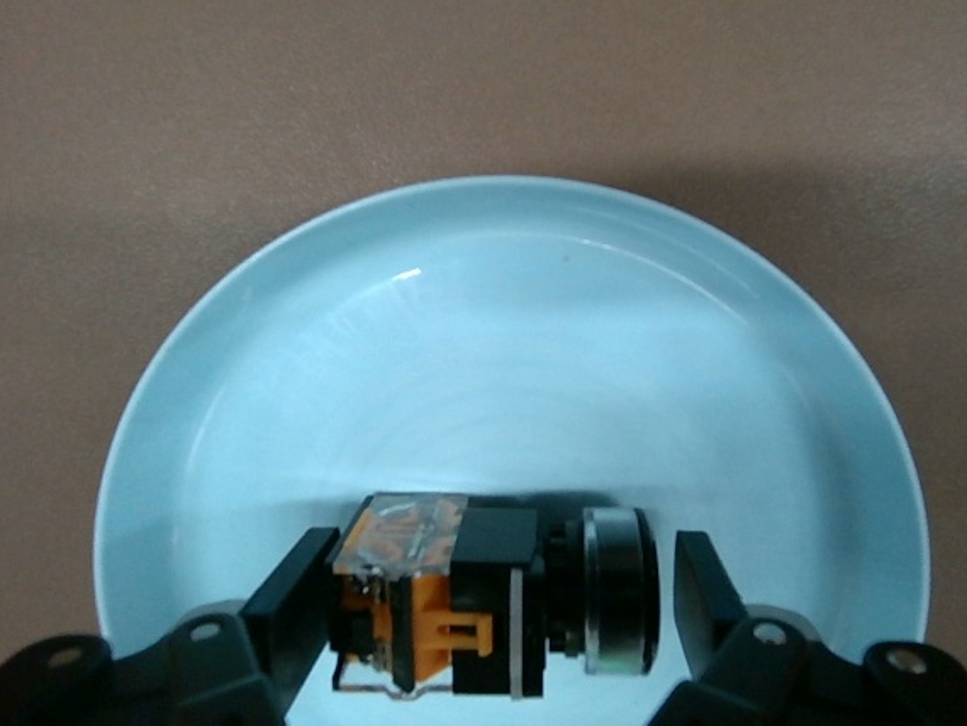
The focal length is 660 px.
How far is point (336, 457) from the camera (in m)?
0.16
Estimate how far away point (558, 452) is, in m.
0.15
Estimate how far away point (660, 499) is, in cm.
15.6
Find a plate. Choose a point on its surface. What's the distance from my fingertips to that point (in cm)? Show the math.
Where the fingertips would meet: pixel (507, 574), depth: about 16.4 cm
Plate: pixel (469, 335), depth: about 15.0 cm
Forward = object depth - fingertip depth = 15.0 - 16.4 = -1.4 cm
Right of the fingertips: about -0.8 cm
Down from the fingertips: about -6.0 cm
Straight-line distance = sqrt(forward^2 + right^2 + down^2) = sqrt((-1.4)^2 + (-0.8)^2 + (-6.0)^2) = 6.2 cm
